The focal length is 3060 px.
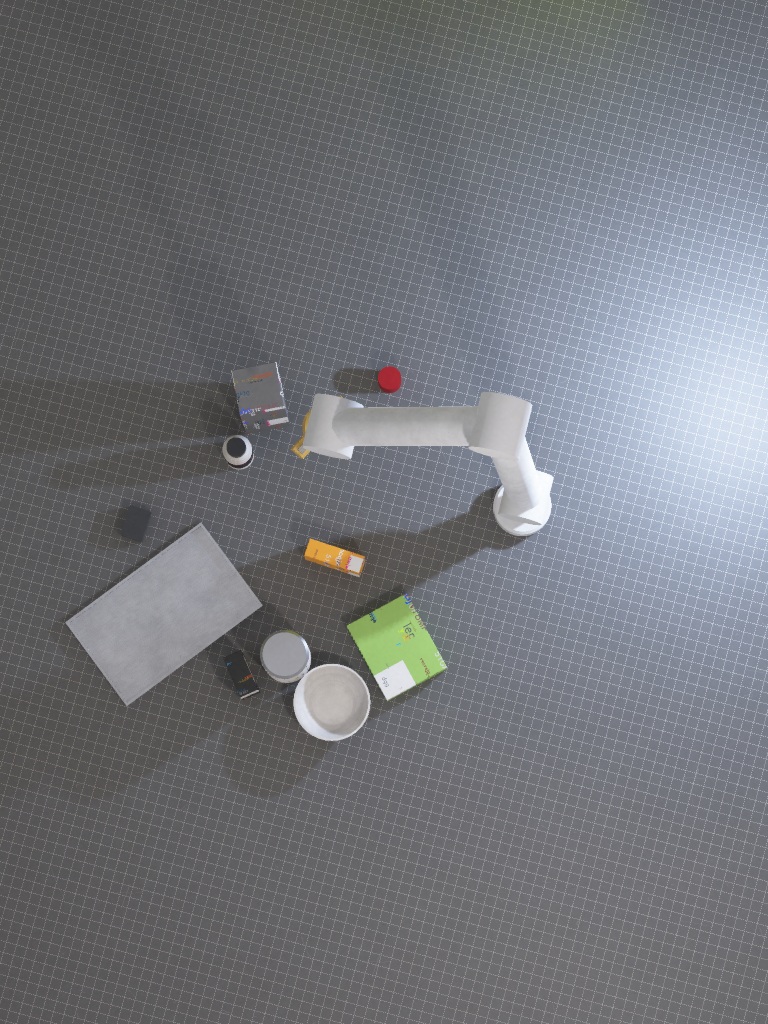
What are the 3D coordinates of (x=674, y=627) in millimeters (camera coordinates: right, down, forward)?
(448, 178, 4724)

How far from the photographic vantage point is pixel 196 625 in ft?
15.505

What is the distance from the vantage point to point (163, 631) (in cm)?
472.5

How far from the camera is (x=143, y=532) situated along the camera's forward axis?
472.6 cm

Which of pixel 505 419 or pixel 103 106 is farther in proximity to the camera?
pixel 103 106

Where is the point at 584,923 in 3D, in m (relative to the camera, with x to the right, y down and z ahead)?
(0.306, 0.628, 4.673)

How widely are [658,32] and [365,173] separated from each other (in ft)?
1.687

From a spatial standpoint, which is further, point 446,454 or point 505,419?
point 446,454

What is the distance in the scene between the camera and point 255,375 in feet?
14.966

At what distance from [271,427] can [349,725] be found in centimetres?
47.6

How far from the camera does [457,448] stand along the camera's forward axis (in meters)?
4.758

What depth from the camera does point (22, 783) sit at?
470.3 cm

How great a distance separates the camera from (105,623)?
4.727 metres

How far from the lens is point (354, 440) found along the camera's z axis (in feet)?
13.468

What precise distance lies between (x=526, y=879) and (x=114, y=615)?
0.752 metres

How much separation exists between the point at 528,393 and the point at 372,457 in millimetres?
263
